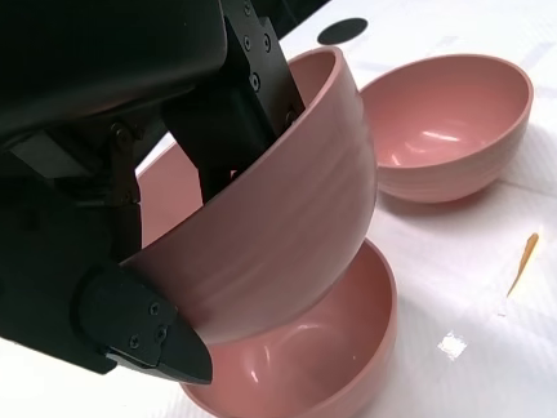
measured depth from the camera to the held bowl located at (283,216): 12.3 centimetres
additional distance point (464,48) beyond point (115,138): 35.0 centimetres
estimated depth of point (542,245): 30.2 centimetres
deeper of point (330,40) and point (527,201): Point (330,40)
